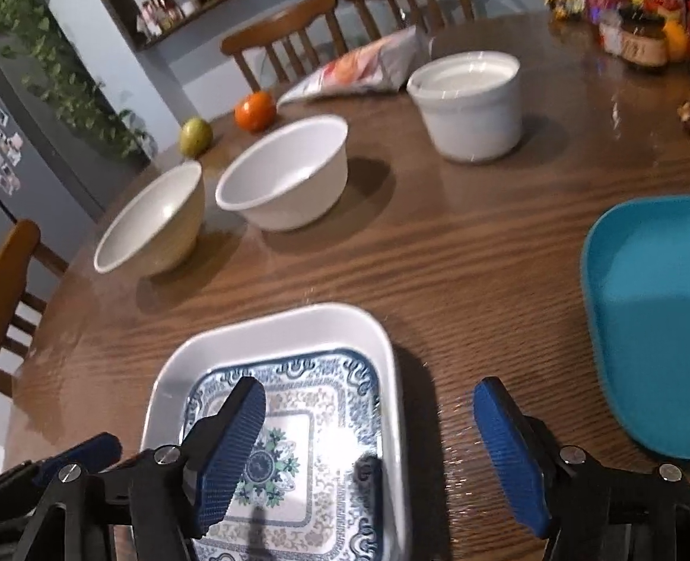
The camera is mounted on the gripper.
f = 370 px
Comparing how far the point at [499, 3] and the point at [142, 126] are from the camera, the nearer is the point at [499, 3].
The camera sees the point at [639, 196] at a depth of 170 millimeters.
Measured from the camera, the point at [290, 427] is 165 millimeters away.
The point at [171, 295] appears at a camera distance of 301 millimeters.
From the point at [639, 196] to the point at [541, 279] it is 99 millimeters.
Relative to the camera, the point at [541, 279] sits at a depth of 169 millimeters.
The image puts the point at [630, 366] at a depth of 119 millimeters.
